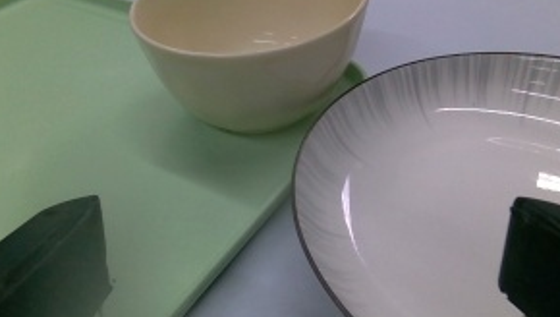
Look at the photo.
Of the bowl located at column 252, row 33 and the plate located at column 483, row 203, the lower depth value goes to the plate.
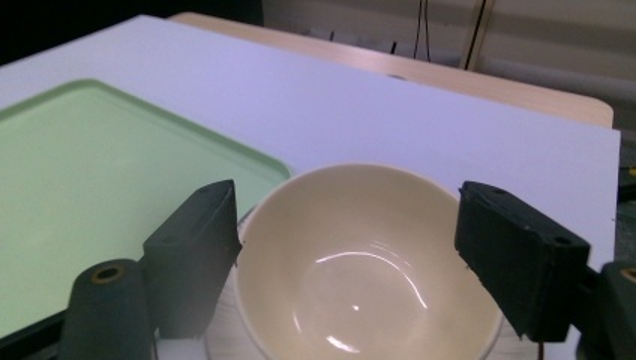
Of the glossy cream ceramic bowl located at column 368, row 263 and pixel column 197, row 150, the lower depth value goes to the glossy cream ceramic bowl located at column 368, row 263.
